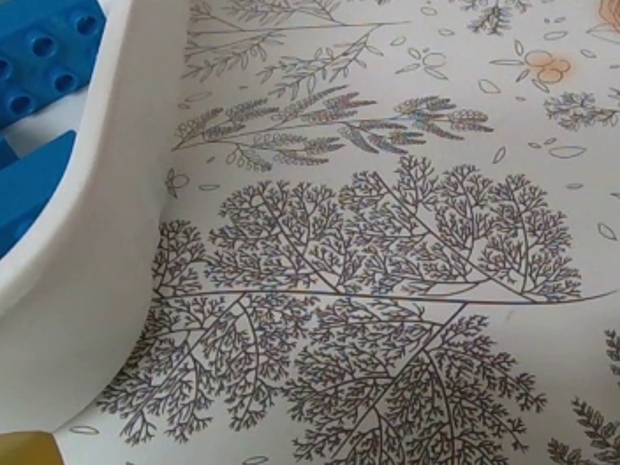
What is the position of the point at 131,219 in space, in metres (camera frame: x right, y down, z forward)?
(-0.043, -0.003, 0.177)

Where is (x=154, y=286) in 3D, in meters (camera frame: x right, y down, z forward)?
(-0.044, 0.015, 0.205)

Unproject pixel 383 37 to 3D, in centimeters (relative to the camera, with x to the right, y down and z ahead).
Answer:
(2.8, -7.3, 25.5)

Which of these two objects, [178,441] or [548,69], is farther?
[548,69]

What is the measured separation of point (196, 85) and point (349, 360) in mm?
127

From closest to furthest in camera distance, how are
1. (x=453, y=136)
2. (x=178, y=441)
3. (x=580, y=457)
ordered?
(x=580, y=457)
(x=178, y=441)
(x=453, y=136)

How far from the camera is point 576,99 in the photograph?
0.716 feet

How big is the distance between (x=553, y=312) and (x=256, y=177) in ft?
0.33

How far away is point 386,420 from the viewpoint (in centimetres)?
16.8

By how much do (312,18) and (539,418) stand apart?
17.7 centimetres

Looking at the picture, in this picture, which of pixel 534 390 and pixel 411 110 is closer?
pixel 534 390

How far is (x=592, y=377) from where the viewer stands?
163mm

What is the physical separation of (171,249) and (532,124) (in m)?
0.12

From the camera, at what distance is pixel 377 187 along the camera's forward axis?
212mm

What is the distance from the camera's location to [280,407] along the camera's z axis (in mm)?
175

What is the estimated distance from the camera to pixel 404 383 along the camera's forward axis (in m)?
0.17

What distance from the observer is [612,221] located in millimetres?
188

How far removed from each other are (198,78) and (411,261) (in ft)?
0.38

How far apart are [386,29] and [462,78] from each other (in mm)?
41

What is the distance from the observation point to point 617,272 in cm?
17.8

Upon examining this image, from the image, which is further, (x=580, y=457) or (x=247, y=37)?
(x=247, y=37)

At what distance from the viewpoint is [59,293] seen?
153mm

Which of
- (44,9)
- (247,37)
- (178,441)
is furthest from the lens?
(247,37)
